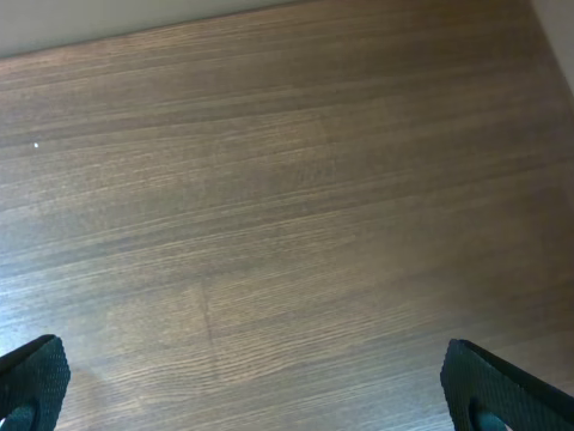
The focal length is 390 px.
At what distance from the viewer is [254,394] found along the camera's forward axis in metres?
0.36

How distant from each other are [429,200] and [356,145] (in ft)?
0.33

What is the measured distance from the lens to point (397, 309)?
405 mm

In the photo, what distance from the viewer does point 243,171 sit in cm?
40.8

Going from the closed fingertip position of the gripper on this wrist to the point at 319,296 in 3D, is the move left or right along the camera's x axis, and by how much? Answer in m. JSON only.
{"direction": "right", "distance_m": 0.040}

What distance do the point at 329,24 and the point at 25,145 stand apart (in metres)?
0.36

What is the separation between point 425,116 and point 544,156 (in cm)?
14.8

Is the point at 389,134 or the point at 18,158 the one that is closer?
the point at 18,158

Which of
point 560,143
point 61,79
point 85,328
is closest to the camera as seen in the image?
point 85,328

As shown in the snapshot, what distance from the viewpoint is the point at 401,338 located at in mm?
399

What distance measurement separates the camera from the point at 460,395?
0.296 ft

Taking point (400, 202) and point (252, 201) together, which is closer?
point (252, 201)

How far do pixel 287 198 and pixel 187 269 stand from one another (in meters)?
0.13

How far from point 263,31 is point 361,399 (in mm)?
408

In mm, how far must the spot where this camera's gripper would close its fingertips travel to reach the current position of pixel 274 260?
300

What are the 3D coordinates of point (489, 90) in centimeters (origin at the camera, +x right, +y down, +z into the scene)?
(24.0, -14.9, 47.9)

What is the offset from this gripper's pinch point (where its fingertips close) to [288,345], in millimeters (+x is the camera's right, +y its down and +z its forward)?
(9, 92, 285)

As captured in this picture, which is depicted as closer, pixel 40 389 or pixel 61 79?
pixel 40 389

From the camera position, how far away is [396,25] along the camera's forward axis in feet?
1.57

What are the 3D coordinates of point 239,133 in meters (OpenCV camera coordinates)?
(-0.052, -0.088, 0.416)

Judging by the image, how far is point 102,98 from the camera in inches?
15.71

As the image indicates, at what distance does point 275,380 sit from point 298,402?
3.0cm

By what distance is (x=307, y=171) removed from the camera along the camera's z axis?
420 mm

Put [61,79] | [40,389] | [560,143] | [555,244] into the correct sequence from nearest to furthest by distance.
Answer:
[40,389] < [61,79] < [555,244] < [560,143]

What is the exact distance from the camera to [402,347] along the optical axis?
0.40 metres

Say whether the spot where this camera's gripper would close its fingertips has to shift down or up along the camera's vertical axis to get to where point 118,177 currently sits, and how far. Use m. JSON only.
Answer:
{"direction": "up", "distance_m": 0.073}

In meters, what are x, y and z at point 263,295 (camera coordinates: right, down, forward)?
(-0.024, 0.079, 0.385)
